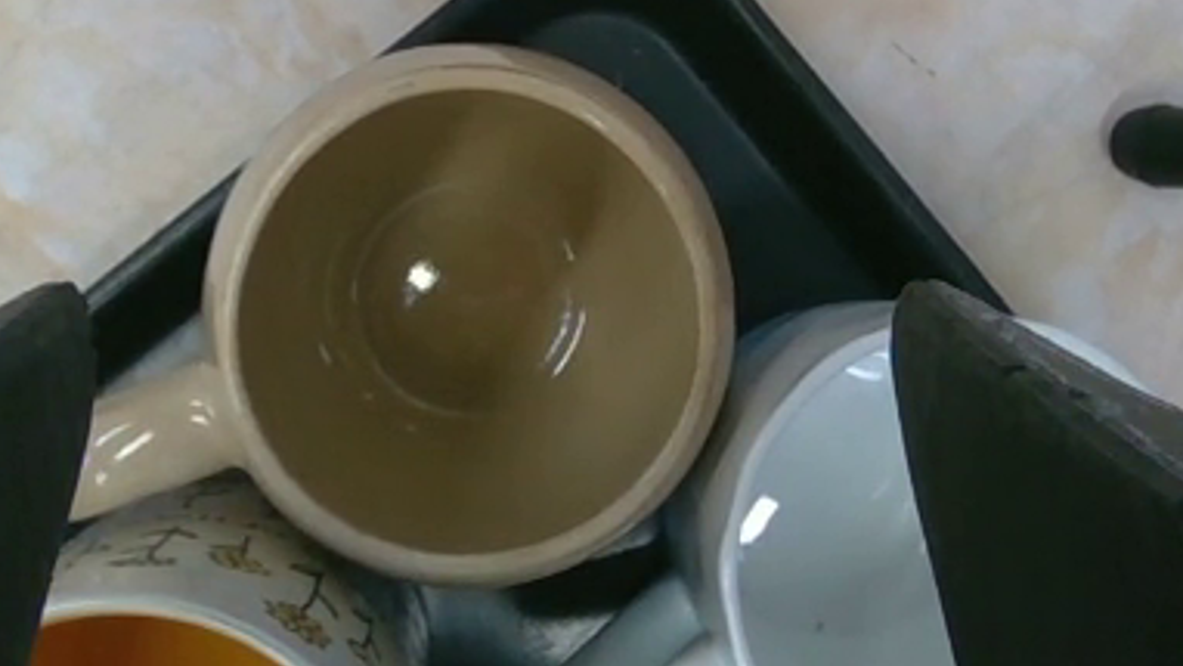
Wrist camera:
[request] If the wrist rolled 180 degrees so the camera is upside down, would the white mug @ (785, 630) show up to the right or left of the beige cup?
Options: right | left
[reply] left
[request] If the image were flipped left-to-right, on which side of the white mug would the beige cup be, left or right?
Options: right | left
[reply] right
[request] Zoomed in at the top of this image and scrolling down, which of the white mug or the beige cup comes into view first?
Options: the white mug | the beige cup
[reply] the beige cup
